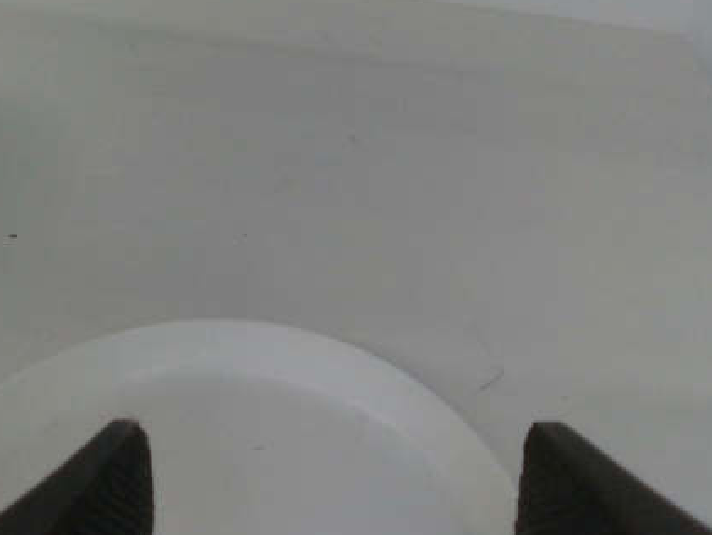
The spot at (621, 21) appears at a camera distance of 60 centimetres.
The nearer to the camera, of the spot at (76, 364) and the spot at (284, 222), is the spot at (76, 364).
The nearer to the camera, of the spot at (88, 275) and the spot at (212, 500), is the spot at (212, 500).
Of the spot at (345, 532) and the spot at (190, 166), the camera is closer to the spot at (345, 532).
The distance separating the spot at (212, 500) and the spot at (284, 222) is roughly 16 centimetres.
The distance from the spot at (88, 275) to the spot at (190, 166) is 9 centimetres.
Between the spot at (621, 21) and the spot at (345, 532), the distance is 49 centimetres.
